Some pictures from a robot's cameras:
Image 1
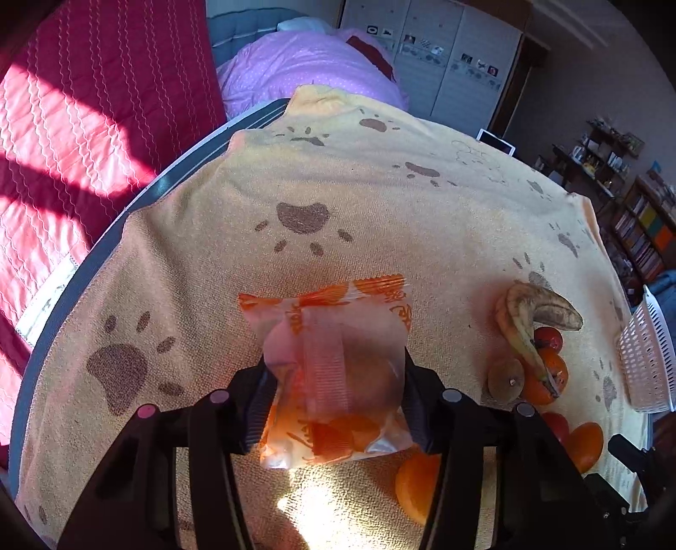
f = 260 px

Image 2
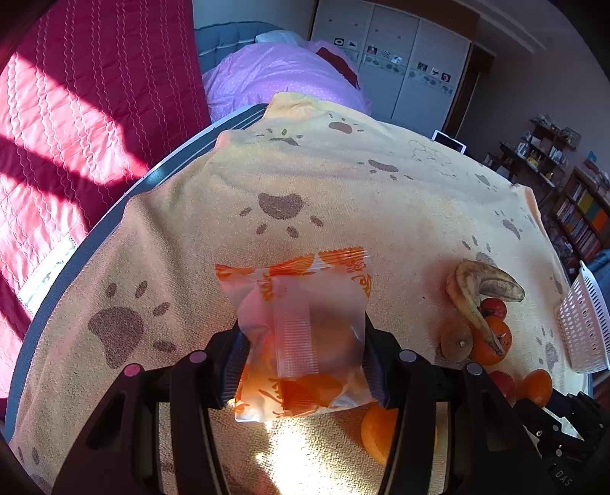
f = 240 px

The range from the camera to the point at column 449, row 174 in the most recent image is 13.2 inches.
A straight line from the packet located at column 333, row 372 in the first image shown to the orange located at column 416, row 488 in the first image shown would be 2.6 inches long.
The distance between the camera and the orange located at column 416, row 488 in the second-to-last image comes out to 3.0 inches.
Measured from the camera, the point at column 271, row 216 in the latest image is 7.8 inches away.
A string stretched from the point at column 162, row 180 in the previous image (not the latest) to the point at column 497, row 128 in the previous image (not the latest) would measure 225.7 inches.
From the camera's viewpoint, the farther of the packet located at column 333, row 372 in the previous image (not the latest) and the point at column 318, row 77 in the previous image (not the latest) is the point at column 318, row 77 in the previous image (not the latest).
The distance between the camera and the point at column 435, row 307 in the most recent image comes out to 6.4 inches.
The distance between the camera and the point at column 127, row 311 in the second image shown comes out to 4.6 inches.
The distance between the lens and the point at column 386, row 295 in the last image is 6.4 inches.
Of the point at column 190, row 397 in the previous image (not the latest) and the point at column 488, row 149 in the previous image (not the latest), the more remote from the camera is the point at column 488, row 149 in the previous image (not the latest).
